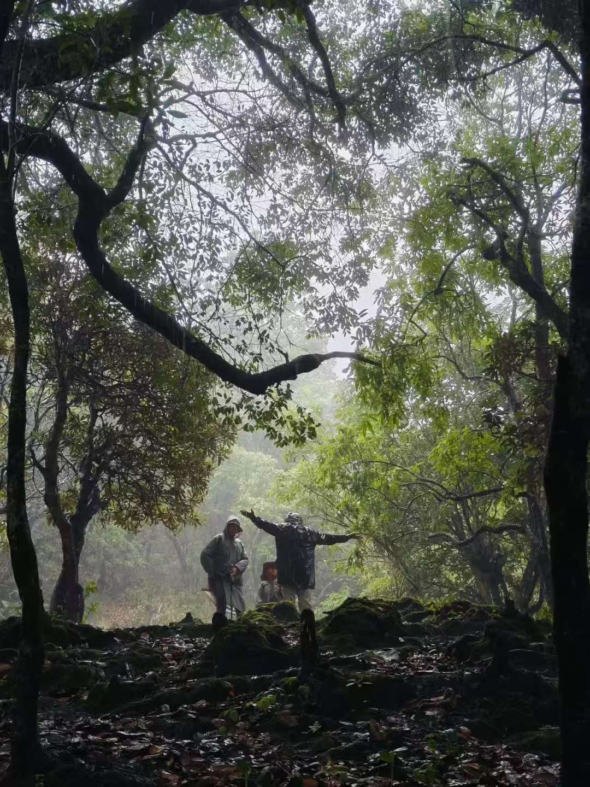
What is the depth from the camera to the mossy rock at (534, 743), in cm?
423.0
